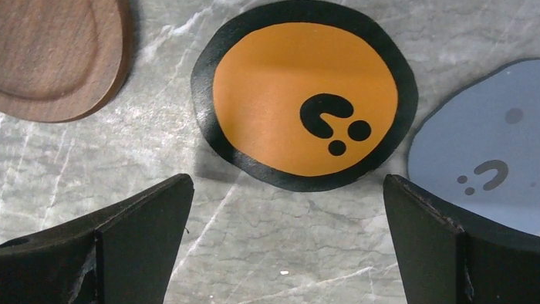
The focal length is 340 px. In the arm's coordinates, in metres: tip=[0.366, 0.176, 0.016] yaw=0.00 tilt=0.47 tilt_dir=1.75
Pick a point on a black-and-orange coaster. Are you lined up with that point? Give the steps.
Black-and-orange coaster: pixel (306, 94)
Where the gripper would land: (288, 175)
Offset right in the image ≈ 0.008 m
Offset up in the image ≈ 0.039 m
Image right, in the arm's axes = (cos(yaw), sin(yaw)) = (cos(0.00), sin(0.00)) = (1.000, 0.000)
Image up, in the arm's axes = (-sin(yaw), cos(yaw)) = (0.000, 1.000)
Move = offset right × image right + offset up × image up = 0.008 × (1.000, 0.000) + 0.039 × (0.000, 1.000) = (0.008, 0.039) m
New position = tip + move = (0.366, 0.176) + (0.008, 0.039) = (0.374, 0.215) m
Distance to move = √(0.008² + 0.039²) = 0.040 m
Lined up (within 0.02 m)? 0.040 ≥ 0.02, so no
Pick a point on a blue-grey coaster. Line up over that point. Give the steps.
Blue-grey coaster: pixel (515, 143)
Where the gripper would land: (288, 175)
Offset right in the image ≈ 0.096 m
Offset up in the image ≈ 0.019 m
Image right, in the arm's axes = (cos(yaw), sin(yaw)) = (cos(0.00), sin(0.00)) = (1.000, 0.000)
Image up, in the arm's axes = (-sin(yaw), cos(yaw)) = (0.000, 1.000)
Move = offset right × image right + offset up × image up = 0.096 × (1.000, 0.000) + 0.019 × (0.000, 1.000) = (0.096, 0.019) m
New position = tip + move = (0.366, 0.176) + (0.096, 0.019) = (0.462, 0.195) m
Distance to move = √(0.096² + 0.019²) = 0.098 m
Lined up before the move (within 0.02 m)? 0.098 ≥ 0.02, so no
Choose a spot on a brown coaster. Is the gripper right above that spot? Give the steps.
Brown coaster: pixel (49, 24)
Where the gripper would land: (288, 175)
Offset right in the image ≈ -0.091 m
Offset up in the image ≈ 0.067 m
Image right, in the arm's axes = (cos(yaw), sin(yaw)) = (cos(0.00), sin(0.00)) = (1.000, 0.000)
Image up, in the arm's axes = (-sin(yaw), cos(yaw)) = (0.000, 1.000)
Move = offset right × image right + offset up × image up = -0.091 × (1.000, 0.000) + 0.067 × (0.000, 1.000) = (-0.091, 0.067) m
New position = tip + move = (0.366, 0.176) + (-0.091, 0.067) = (0.275, 0.243) m
Distance to move = √((-0.091)² + 0.067²) = 0.113 m
Lined up (within 0.02 m)? 0.113 ≥ 0.02, so no
